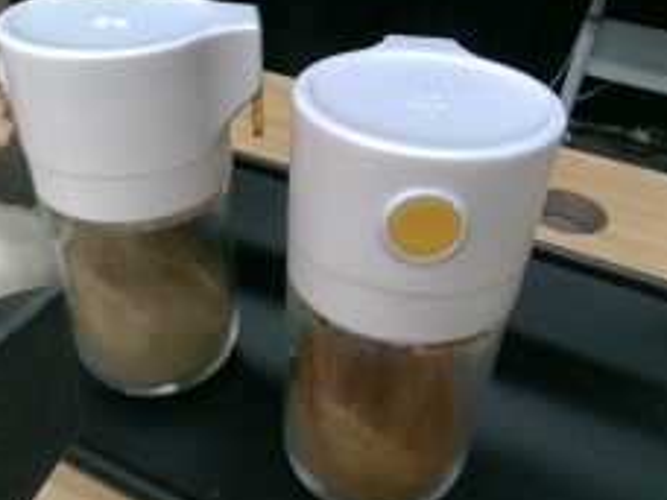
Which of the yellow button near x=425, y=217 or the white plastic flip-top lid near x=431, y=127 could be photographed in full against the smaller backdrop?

the yellow button

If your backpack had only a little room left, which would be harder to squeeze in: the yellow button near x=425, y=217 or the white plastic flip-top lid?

the white plastic flip-top lid

